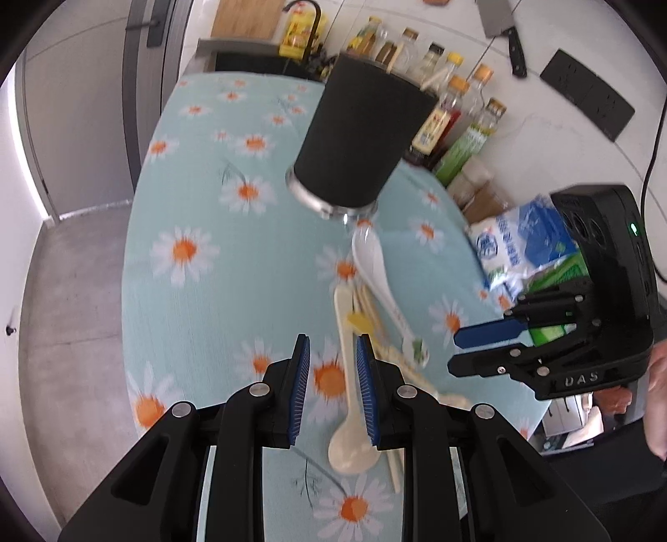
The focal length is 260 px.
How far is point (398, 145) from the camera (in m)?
0.219
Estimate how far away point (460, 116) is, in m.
0.363
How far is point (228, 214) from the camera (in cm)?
23.1
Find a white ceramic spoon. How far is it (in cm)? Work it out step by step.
Pixel: (367, 249)
Opposite edges: (356, 228), (418, 367)
Size in pixels = sqrt((418 - 356)**2 + (367 - 228)**2) = 152 px
Physical size ~ 14.5 cm
Distance = focal length * physical size / size in pixels = 260 * 14.5 / 152 = 24.8 cm
